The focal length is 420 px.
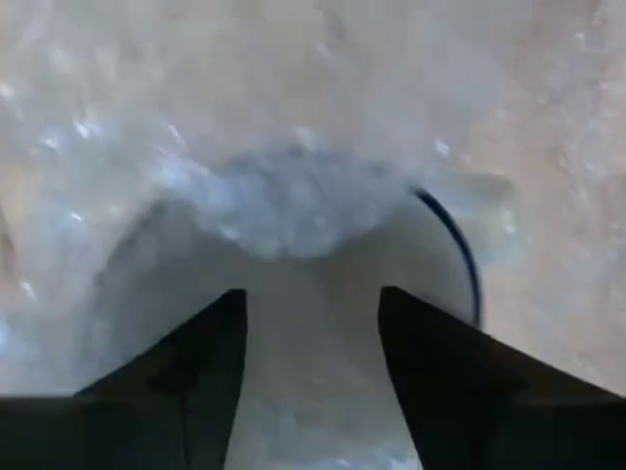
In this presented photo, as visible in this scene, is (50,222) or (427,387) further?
(50,222)

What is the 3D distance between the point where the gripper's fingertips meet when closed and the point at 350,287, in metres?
0.084

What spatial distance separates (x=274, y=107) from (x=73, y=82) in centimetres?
7.6

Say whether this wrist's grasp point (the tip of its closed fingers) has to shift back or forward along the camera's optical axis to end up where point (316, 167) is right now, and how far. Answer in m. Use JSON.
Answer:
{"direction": "forward", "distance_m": 0.068}

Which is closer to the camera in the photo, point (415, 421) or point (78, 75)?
point (415, 421)

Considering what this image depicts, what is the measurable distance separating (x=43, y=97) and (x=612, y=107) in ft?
0.787

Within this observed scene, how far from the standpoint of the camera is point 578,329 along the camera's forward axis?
0.224m

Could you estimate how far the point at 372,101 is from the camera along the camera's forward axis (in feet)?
0.574

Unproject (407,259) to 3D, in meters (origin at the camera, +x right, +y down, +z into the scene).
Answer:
(0.042, 0.011, 0.195)

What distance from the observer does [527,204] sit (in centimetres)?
20.1

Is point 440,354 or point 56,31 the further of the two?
point 56,31

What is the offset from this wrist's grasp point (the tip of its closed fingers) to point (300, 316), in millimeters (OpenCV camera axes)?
(-8, 18, 81)

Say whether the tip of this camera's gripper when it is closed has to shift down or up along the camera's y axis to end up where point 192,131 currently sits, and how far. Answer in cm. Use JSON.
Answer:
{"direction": "up", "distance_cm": 6.0}

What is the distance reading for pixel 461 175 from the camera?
191mm

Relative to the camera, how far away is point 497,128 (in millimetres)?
189

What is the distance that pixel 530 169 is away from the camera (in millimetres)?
197

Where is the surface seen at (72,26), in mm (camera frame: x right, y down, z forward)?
(-88, -76, 147)

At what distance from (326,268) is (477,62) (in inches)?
4.22

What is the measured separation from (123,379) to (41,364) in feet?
0.503

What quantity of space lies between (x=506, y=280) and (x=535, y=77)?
9.1 cm

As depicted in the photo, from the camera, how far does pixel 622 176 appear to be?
0.208 meters

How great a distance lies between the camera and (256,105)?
16.6 cm

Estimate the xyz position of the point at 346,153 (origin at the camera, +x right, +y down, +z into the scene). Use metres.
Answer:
(0.014, -0.034, 0.178)

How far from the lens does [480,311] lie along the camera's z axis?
20.9 cm

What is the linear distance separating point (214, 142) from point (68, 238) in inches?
2.86
